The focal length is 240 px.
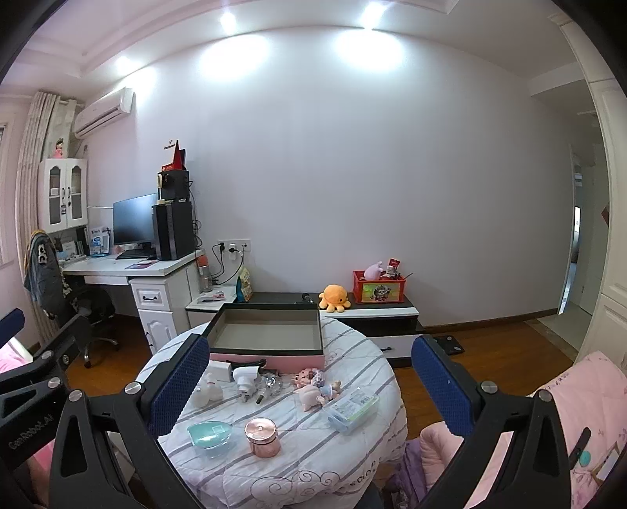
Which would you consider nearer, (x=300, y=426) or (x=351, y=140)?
(x=300, y=426)

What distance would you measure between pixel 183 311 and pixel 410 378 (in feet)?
4.94

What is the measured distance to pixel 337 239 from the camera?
165.2cm

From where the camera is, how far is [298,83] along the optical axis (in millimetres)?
1370

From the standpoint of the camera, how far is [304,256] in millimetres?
1687

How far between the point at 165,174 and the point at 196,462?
1568 millimetres

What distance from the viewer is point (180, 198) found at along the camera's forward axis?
1.39 metres

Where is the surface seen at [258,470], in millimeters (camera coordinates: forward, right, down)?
(246, -72, 284)

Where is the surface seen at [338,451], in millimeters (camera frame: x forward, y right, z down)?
(283, 44, 272)

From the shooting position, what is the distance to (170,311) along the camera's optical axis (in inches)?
48.90

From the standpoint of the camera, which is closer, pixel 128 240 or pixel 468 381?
pixel 468 381

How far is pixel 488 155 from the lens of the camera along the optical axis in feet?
4.73

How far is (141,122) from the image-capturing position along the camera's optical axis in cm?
141.9

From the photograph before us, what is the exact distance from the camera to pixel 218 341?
0.57 metres

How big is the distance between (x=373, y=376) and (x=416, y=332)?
1.10 meters

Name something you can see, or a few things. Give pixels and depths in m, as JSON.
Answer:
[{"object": "round desk", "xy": [345, 462], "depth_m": 0.264}]

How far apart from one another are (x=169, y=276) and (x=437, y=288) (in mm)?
1901

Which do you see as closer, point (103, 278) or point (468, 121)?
point (103, 278)
